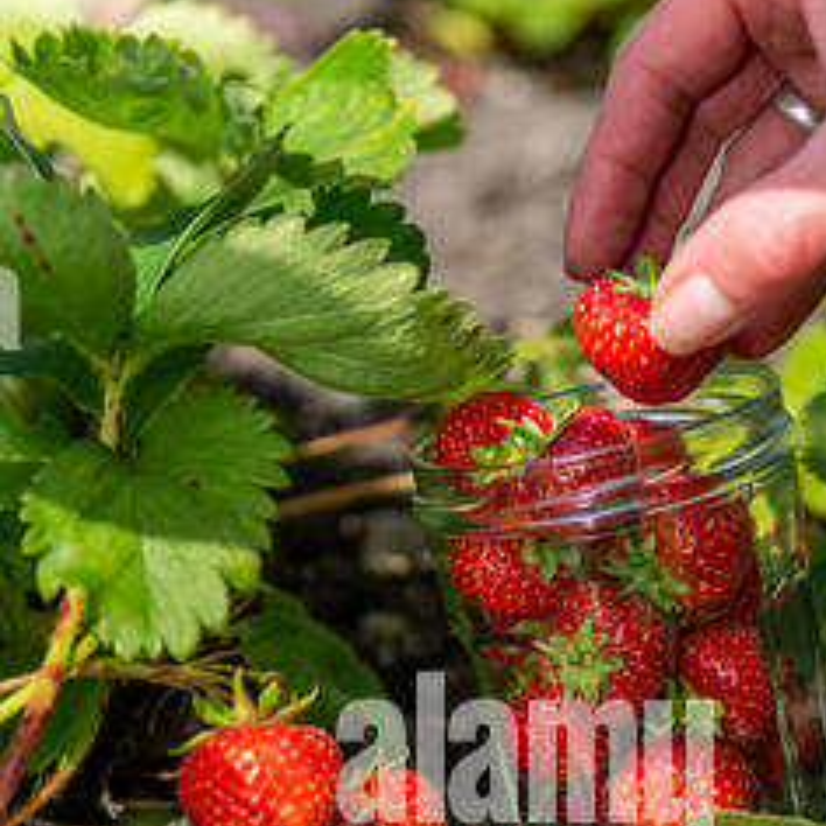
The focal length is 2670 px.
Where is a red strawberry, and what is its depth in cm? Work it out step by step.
Position in the image: (260, 792)
Edge pixels: (190, 820), (341, 764)
Apparent size = sqrt((341 - 190)^2 + (820 - 764)^2) = 161 px
Physical size ≈ 3.3 cm
Depth = focal length * physical size / apparent size = 2670 * 3.3 / 161 = 54.7 cm
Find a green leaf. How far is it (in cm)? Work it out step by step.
Position in the image: (323, 313)
Edge pixels: (169, 278), (505, 355)
Apparent size = sqrt((505 - 169)^2 + (355 - 278)^2) = 345 px
Physical size ≈ 6.9 cm
Depth = focal length * physical size / apparent size = 2670 * 6.9 / 345 = 53.4 cm
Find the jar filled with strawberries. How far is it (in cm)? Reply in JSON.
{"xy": [635, 603], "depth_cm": 57.4}
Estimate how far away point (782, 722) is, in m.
0.601
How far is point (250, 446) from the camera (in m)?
0.544
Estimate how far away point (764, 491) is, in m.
0.591
